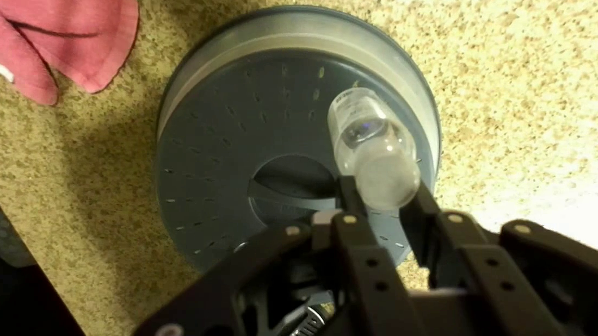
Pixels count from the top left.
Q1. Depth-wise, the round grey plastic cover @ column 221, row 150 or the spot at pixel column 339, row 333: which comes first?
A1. the spot at pixel column 339, row 333

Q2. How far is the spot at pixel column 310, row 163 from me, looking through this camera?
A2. 29.3 centimetres

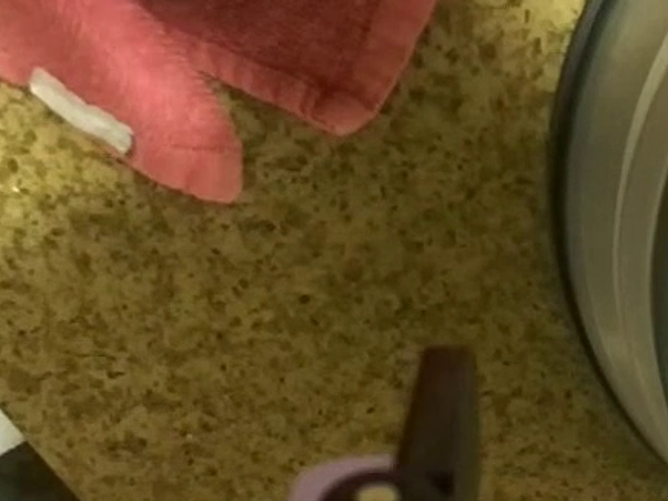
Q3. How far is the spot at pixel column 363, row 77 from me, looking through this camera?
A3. 31.5 centimetres

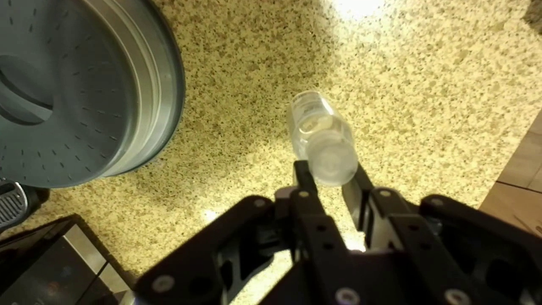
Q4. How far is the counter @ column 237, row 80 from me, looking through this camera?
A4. 36.2 centimetres

